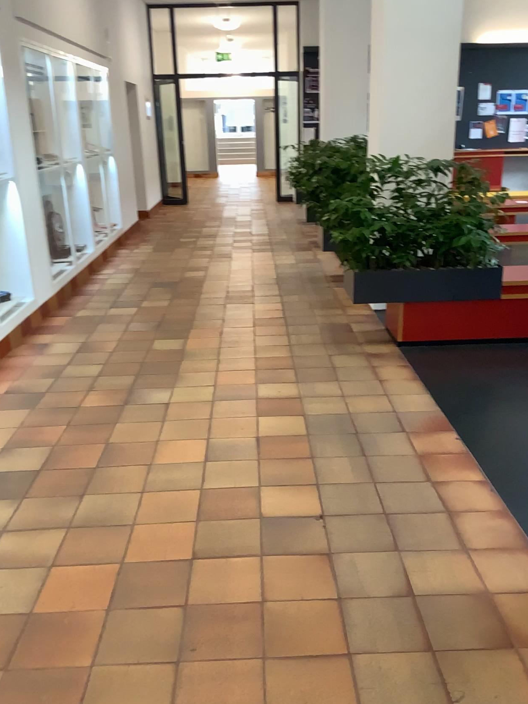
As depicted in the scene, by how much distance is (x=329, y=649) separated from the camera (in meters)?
2.00

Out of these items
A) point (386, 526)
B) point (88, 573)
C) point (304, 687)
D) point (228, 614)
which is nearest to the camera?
point (304, 687)

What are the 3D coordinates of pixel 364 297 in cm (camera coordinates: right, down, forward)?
(68, -37, 458)

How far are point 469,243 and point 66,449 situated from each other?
2.79 m

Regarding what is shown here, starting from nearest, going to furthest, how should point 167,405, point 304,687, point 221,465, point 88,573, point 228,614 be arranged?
point 304,687, point 228,614, point 88,573, point 221,465, point 167,405

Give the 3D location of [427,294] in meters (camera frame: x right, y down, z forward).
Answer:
(1.12, -0.39, 4.58)

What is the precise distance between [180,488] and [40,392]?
1.53 metres

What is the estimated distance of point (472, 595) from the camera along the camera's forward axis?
2.20 metres

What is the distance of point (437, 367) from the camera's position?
428 cm

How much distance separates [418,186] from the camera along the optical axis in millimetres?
4583

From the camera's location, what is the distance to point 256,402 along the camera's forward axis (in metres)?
3.78

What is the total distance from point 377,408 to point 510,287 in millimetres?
1708

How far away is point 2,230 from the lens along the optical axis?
4.72 metres

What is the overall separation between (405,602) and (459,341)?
2805mm

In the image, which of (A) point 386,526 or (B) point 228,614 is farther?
(A) point 386,526

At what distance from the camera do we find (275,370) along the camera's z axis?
4236 millimetres

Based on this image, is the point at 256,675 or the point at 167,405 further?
the point at 167,405

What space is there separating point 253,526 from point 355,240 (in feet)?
8.42

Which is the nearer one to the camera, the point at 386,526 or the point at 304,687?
the point at 304,687

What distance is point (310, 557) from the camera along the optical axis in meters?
2.43

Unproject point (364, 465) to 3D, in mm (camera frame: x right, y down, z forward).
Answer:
(459, 519, 3064)

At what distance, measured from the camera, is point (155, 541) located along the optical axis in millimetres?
2559

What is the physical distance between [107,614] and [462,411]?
220cm
